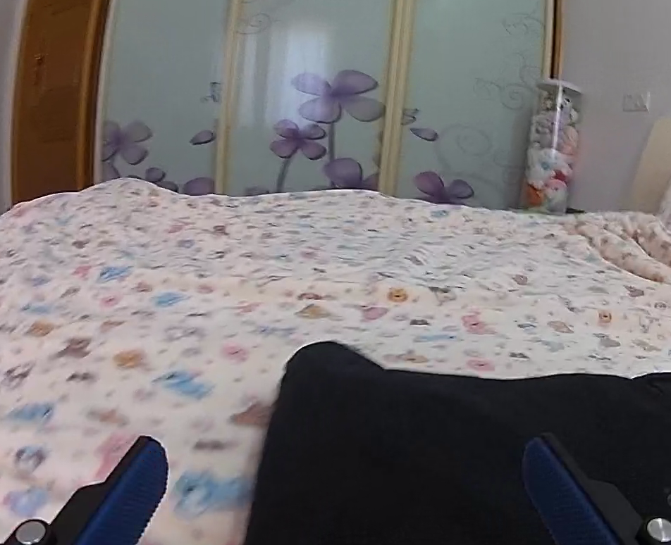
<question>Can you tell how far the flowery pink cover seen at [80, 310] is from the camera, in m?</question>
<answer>0.44</answer>
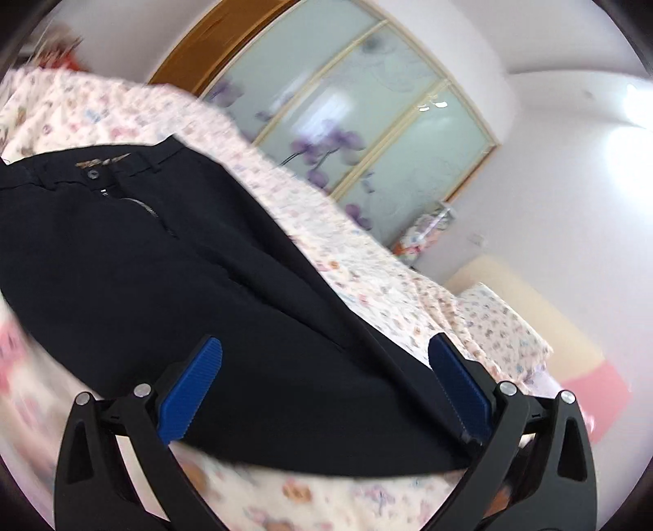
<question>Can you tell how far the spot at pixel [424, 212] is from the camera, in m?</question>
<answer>2.29</answer>
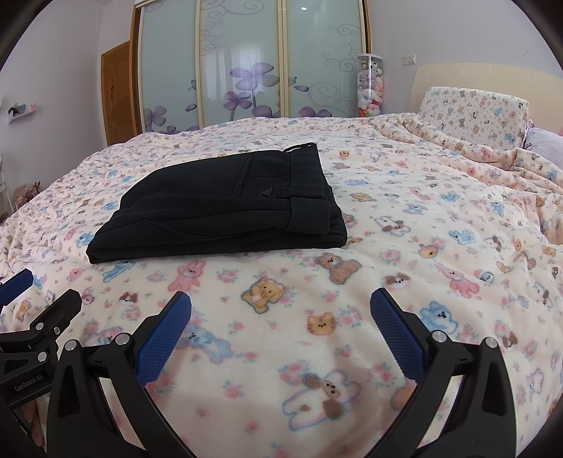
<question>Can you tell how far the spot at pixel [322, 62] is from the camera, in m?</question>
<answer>1.67</answer>
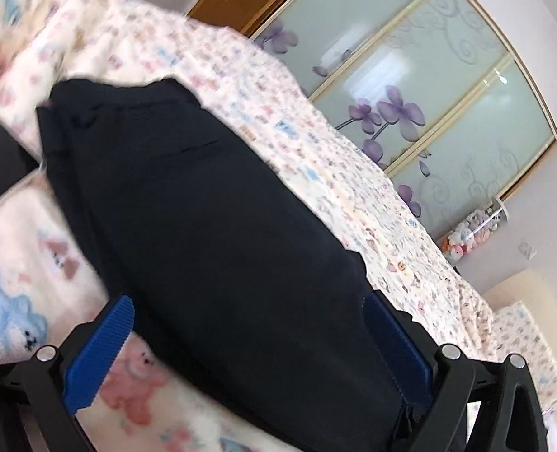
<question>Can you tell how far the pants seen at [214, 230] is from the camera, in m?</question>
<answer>0.17</answer>
